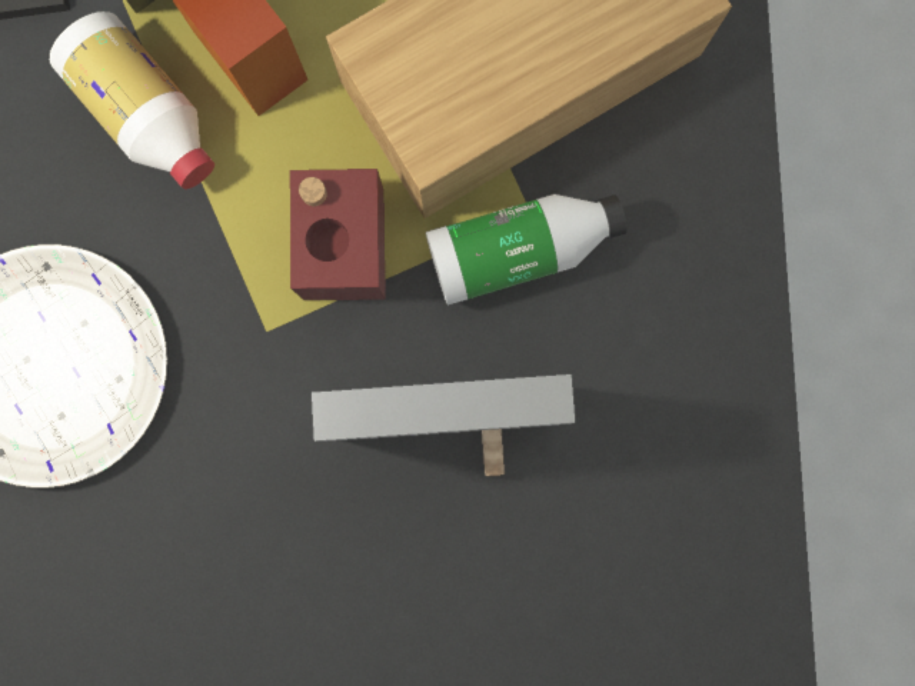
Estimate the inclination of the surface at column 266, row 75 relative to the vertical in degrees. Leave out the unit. 0
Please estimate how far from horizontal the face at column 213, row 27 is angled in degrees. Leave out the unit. 0
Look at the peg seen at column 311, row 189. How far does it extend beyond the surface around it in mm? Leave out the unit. 12
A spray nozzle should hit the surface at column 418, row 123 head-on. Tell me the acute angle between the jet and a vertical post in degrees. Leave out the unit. 0
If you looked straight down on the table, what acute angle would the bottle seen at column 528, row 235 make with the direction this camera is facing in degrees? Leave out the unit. 73
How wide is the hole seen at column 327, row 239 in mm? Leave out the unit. 31
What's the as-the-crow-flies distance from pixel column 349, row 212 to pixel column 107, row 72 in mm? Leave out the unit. 201
